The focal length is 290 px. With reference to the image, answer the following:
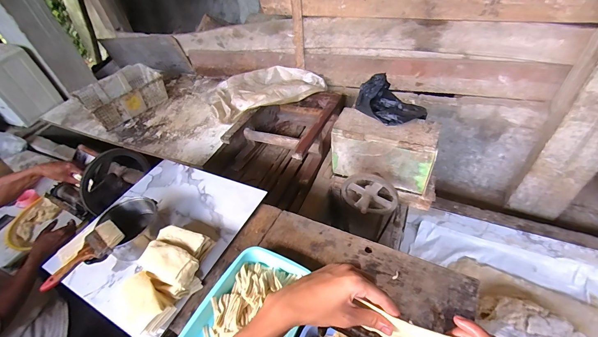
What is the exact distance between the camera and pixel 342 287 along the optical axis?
13.82 inches

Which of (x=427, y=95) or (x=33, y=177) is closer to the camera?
(x=33, y=177)

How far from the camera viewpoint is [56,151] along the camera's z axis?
1.707 m

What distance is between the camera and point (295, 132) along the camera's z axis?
1801mm

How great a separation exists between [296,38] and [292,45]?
2.37 inches

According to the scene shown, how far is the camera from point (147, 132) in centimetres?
168.9

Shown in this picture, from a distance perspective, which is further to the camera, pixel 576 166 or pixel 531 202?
pixel 531 202

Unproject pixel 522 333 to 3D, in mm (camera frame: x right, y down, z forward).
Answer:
(846, 622, 1101)

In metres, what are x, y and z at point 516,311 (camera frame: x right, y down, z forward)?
(0.888, 0.583, 1.189)

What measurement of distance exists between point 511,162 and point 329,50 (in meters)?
1.216

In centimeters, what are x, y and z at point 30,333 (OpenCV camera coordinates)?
(-86.4, 53.2, 93.8)

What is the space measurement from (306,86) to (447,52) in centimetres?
73.9

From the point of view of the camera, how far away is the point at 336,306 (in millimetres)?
350

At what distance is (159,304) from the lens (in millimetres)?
648

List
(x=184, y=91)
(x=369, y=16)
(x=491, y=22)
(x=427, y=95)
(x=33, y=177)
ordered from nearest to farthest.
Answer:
(x=33, y=177)
(x=491, y=22)
(x=369, y=16)
(x=427, y=95)
(x=184, y=91)

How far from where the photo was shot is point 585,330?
1.228 m

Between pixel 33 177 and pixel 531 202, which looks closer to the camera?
pixel 33 177

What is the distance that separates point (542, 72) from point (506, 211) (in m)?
0.799

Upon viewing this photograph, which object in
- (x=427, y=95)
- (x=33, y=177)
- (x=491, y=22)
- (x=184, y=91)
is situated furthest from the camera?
(x=184, y=91)

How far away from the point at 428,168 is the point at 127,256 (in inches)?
37.32

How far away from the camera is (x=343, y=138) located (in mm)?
1034

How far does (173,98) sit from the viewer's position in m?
1.987

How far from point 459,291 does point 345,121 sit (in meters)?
0.618
